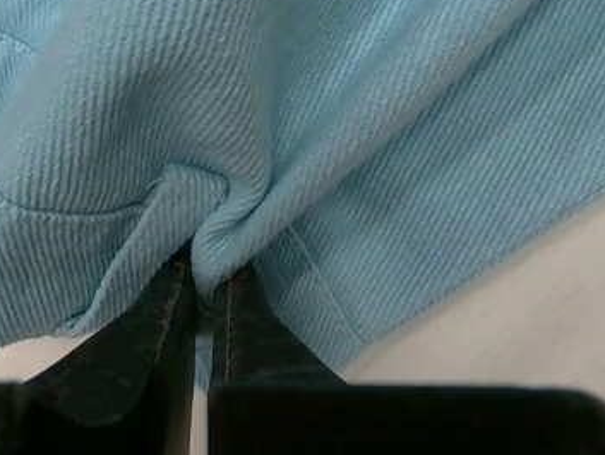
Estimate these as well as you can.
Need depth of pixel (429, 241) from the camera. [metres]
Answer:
0.135 metres
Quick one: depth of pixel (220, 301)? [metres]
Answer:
0.117 metres
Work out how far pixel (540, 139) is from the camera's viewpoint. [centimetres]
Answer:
12.7 centimetres
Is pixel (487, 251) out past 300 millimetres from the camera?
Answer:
Nope
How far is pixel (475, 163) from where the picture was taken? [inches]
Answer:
5.1 inches
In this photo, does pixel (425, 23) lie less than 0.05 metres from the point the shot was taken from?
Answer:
Nope
